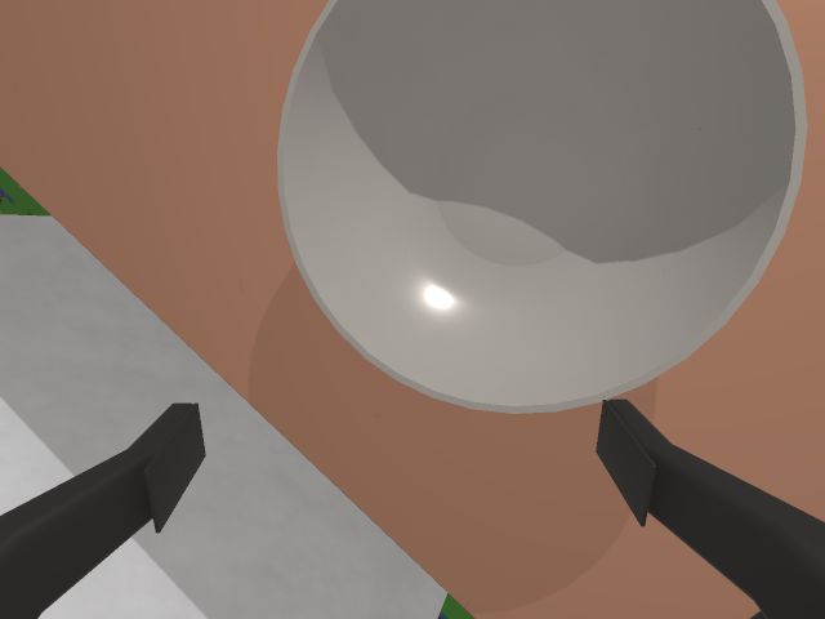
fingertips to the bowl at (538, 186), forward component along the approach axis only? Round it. It's 12 cm.
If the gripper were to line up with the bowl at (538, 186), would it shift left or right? Right, judging by the image.
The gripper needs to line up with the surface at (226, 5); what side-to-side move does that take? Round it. It comes to 9 cm to the left.
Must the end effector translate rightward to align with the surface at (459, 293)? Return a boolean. true
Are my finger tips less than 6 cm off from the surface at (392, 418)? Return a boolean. false
